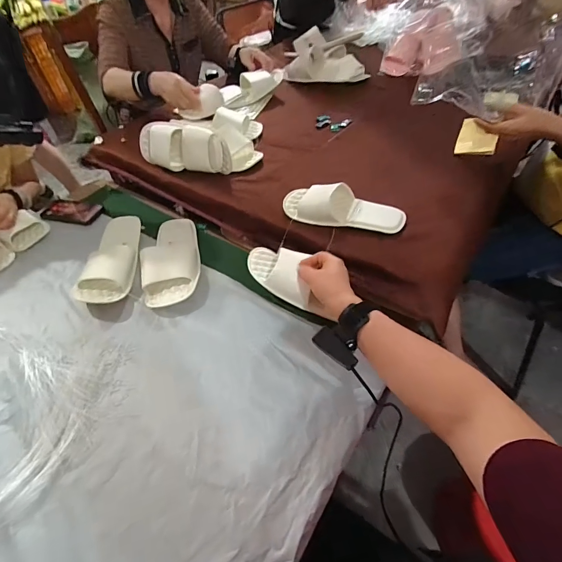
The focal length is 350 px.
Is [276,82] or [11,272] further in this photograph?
[276,82]

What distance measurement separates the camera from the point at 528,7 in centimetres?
95.8

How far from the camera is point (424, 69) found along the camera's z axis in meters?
1.066

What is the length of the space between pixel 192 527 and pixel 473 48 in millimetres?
1472

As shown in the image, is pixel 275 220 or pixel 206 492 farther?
pixel 275 220

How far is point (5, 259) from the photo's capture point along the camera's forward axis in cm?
79.7

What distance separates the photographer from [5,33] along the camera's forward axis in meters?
1.427

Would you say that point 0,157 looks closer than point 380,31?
Yes

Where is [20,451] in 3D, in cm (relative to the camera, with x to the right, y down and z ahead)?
(-39.6, 25.8, 52.5)

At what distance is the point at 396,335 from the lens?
446 mm

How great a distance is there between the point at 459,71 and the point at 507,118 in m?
0.147

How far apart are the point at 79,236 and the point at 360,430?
77.6 centimetres

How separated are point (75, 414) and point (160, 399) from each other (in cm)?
13.8

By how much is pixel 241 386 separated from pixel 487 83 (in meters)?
0.792

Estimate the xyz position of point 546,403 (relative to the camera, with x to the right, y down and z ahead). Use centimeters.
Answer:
(90.6, 41.8, 118.1)

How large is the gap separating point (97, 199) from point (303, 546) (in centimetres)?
92.0

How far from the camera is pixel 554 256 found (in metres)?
0.922

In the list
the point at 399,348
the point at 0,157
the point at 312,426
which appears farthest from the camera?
the point at 0,157

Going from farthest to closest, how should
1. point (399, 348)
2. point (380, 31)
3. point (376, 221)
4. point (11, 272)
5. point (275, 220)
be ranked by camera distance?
point (380, 31) → point (11, 272) → point (275, 220) → point (376, 221) → point (399, 348)

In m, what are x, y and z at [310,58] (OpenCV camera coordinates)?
(0.097, -0.725, 1.128)

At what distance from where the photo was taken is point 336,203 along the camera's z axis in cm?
65.2

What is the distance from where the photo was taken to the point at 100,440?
531 millimetres

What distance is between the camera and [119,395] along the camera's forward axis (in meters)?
0.574
